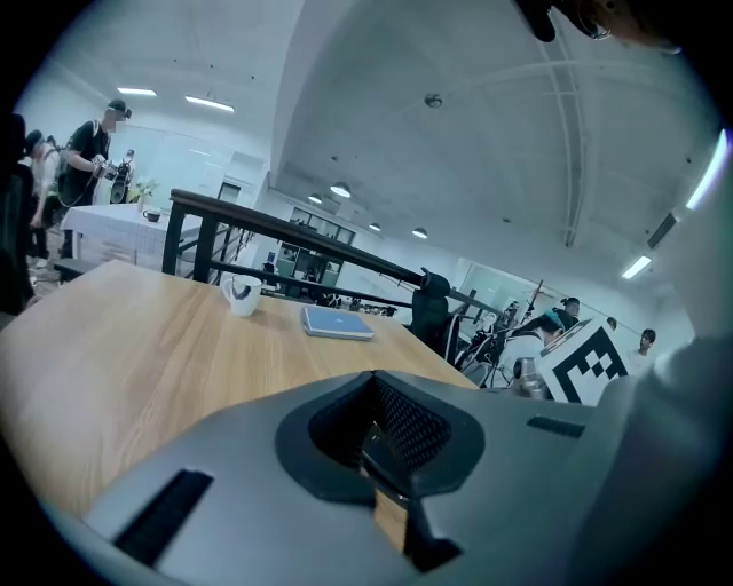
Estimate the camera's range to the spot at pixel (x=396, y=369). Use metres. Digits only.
0.466
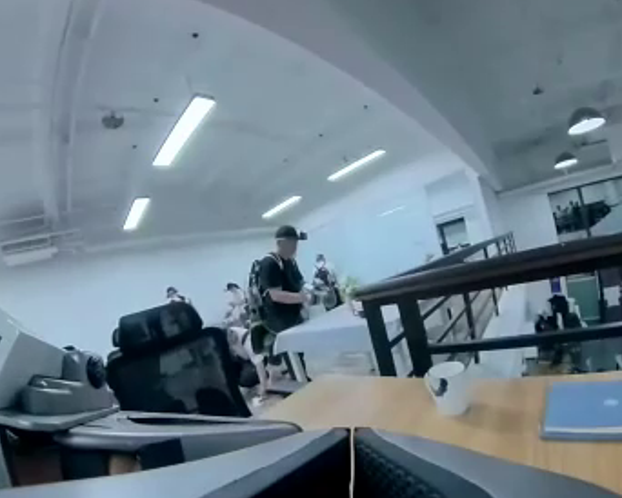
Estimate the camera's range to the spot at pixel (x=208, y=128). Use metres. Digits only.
3.837
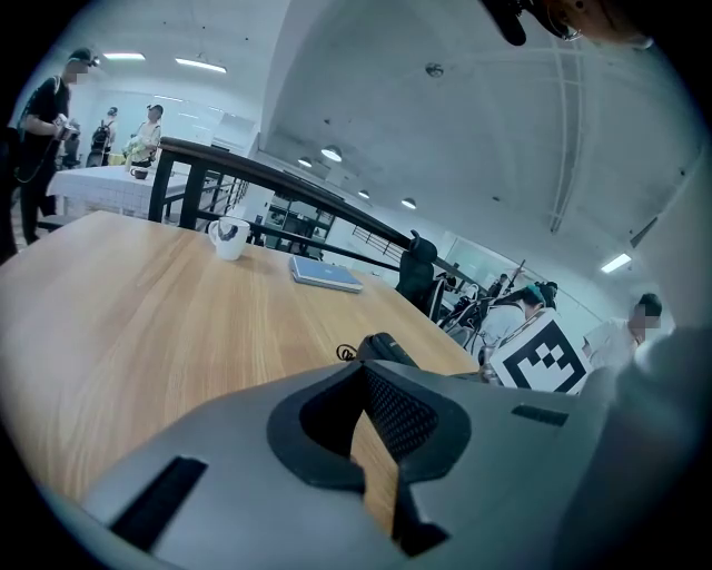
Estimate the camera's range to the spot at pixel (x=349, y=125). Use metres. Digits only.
3.043
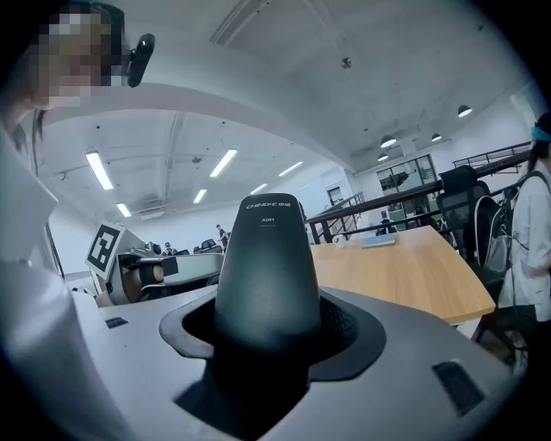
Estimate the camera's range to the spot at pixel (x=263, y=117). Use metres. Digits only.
1.161
